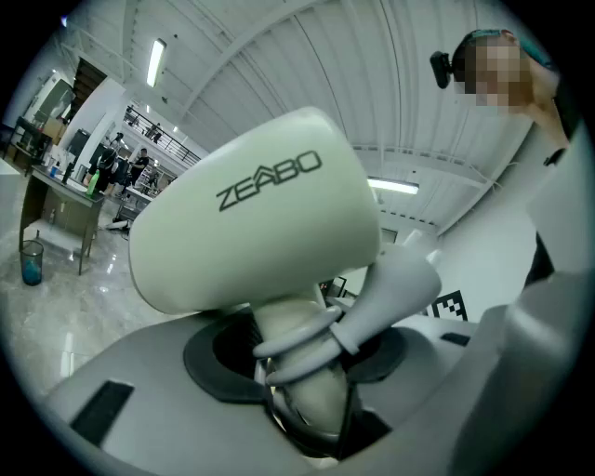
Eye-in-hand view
**Question:** At what distance from the camera does the surface at (412, 145) appear?
**Answer:** Roughly 4.2 ft.

**Question:** For this photo, is the surface at (341, 114) or the surface at (362, 148) closer to the camera?
**Answer:** Pretty sure it's the surface at (341, 114).

**Question:** Depth of the surface at (396, 211) from the viewer?
**Answer:** It's 9.4 ft away.

**Question:** Tell me the distance from the viewpoint to the surface at (397, 132).
**Answer:** Close to 4.0 ft.

**Question:** Is the surface at (403, 233) less than 4 ft out from the lens?
**Answer:** no

**Question:** What's the depth of the surface at (347, 293) in this frame?
**Answer:** Its depth is about 10.0 ft.

**Question:** Could you work out the distance between the surface at (403, 233) and the surface at (341, 114)?
**Answer:** Just about 9.4 ft.

